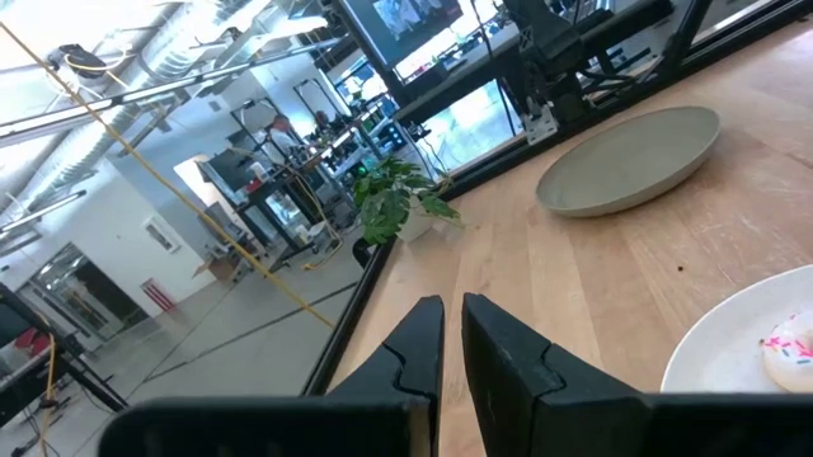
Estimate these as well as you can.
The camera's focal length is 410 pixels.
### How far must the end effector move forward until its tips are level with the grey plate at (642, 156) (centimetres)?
35.6cm

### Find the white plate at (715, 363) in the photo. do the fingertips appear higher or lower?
higher

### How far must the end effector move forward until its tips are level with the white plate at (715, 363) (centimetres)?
9.2cm

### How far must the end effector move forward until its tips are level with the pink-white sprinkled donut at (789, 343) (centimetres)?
7.6cm

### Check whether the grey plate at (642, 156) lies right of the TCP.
yes

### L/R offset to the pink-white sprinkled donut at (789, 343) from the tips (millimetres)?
right 179mm

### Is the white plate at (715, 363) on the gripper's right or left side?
right

